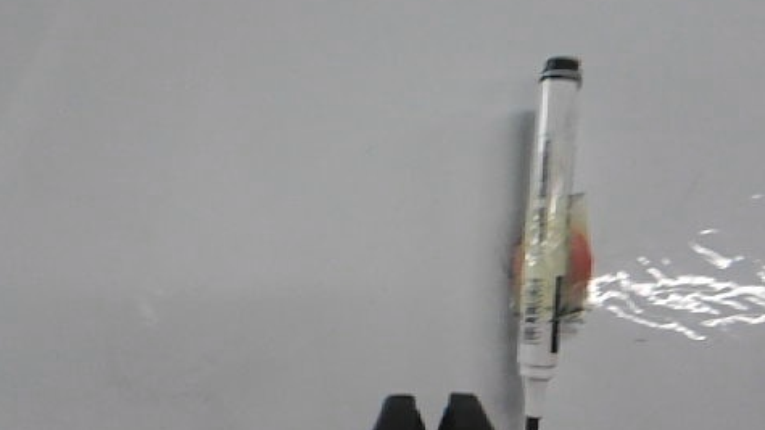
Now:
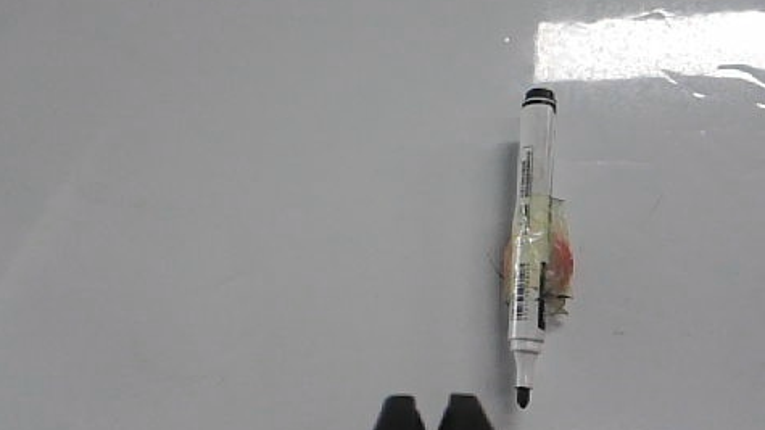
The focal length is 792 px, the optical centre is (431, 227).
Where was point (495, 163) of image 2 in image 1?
[508, 137]
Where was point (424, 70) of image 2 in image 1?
[420, 18]
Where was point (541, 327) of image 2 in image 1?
[554, 351]
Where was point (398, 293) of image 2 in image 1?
[395, 299]
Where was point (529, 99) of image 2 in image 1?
[548, 72]
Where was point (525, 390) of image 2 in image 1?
[535, 420]
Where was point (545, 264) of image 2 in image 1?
[561, 278]
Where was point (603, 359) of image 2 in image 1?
[621, 372]
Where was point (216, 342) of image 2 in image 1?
[197, 357]
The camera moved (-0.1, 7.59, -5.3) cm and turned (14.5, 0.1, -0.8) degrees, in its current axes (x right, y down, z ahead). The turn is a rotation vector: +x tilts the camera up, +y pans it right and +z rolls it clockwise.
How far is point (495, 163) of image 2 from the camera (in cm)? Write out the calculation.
Same point in image 1: (508, 137)
Lens distortion: small
With the camera's turn undone = (508, 137) rotated by (-14.5, -0.1, 0.8) degrees = (507, 340)
Parallax in y = 340 − 163 = 177 px
Pixels from centre = 340 − 227 = 113 px
Depth = (focal length × move down − pixels from centre × move ahead) / parallax = (792 × 7.59 − 113 × (-5.3)) / 177 = (6011.28 − (-598.9)) / 177 = 6610.18 / 177 = 37.3 cm
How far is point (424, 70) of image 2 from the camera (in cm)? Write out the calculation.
Same point in image 1: (420, 18)
Lens distortion: small
With the camera's turn undone = (420, 18) rotated by (-14.5, -0.1, 0.8) degrees = (420, 223)
Parallax in y = 223 − 70 = 153 px
Pixels from centre = 223 − 227 = -4 px
Depth = (focal length × move down − pixels from centre × move ahead) / parallax = (792 × 7.59 − (-4) × (-5.3)) / 153 = (6011.28 − 21.2) / 153 = 5990.08 / 153 = 39.2 cm
